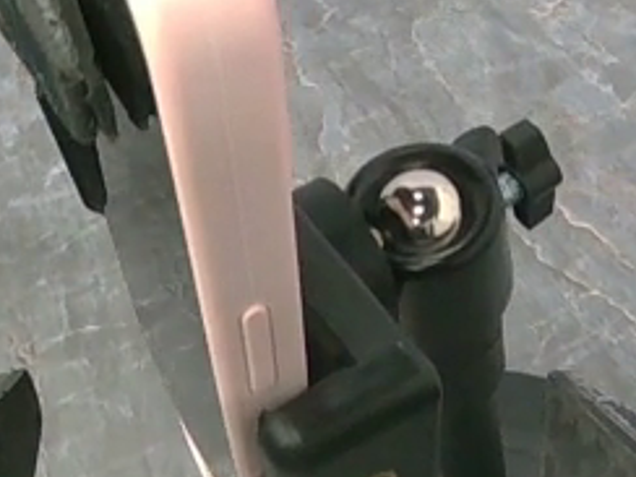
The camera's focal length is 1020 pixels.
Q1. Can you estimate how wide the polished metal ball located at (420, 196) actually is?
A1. 1.3 cm

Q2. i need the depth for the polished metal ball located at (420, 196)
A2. 16.6 cm

